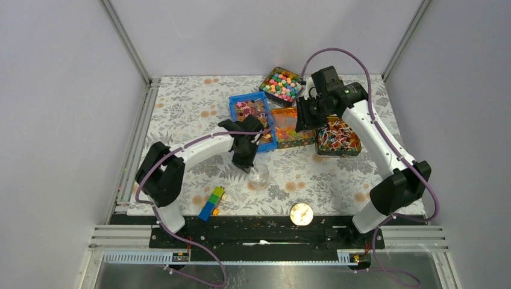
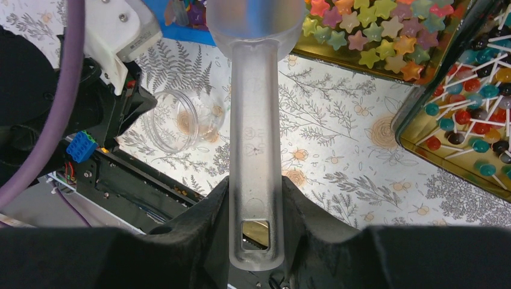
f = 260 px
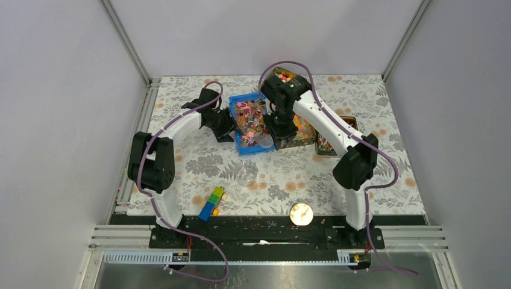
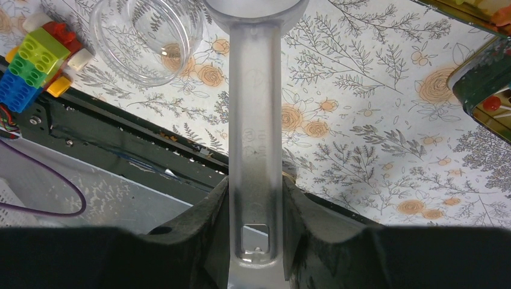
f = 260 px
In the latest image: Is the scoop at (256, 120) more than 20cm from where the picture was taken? nope
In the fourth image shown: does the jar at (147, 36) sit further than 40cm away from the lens nope
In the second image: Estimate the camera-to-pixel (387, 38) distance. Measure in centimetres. 28.9
